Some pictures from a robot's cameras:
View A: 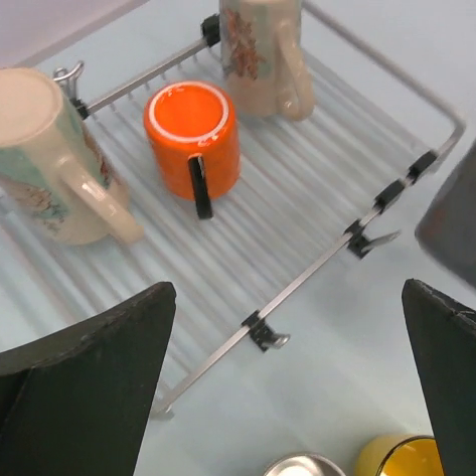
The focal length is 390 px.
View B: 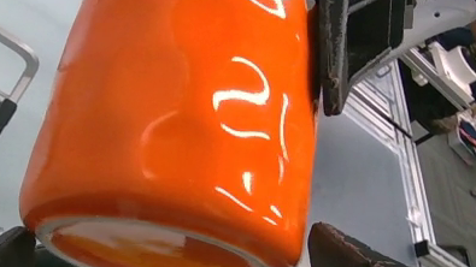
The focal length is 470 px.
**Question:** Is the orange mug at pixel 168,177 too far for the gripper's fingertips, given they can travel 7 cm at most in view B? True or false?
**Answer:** False.

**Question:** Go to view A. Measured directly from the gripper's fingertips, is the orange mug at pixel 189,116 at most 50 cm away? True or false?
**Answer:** True.

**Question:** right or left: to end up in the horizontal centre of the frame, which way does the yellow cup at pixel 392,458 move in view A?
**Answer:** Left.

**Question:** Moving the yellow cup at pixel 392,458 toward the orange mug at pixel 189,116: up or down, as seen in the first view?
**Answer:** Up.

